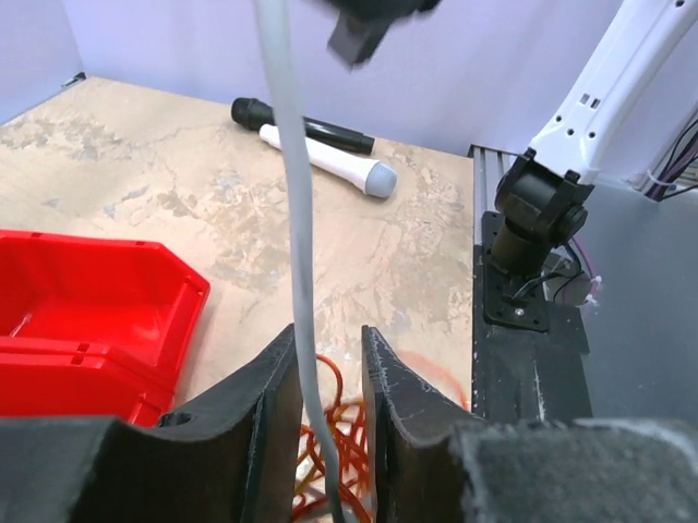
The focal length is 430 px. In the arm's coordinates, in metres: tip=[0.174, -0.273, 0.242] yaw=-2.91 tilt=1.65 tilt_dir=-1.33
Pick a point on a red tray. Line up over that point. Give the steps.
Red tray: at (100, 313)
Where the gripper would land: below the image
Offset right in the image ≈ -0.219 m
Offset up in the image ≈ 0.177 m
Image right, in the arm's axes = (cos(yaw), sin(yaw)) = (cos(-2.91), sin(-2.91)) = (-0.973, -0.230)
Image up, in the arm's axes = (-sin(yaw), cos(yaw)) = (0.230, -0.973)
Move = offset right × image right + offset up × image up = -0.219 × (-0.973, -0.230) + 0.177 × (0.230, -0.973) = (0.254, -0.122) m
Goal = tip + move = (0.174, -0.273) + (0.254, -0.122) = (0.428, -0.395) m
Length of the move = √(0.254² + (-0.122)²) = 0.282 m
Lined up to begin with (within 0.02 m)? 0.282 ≥ 0.02, so no
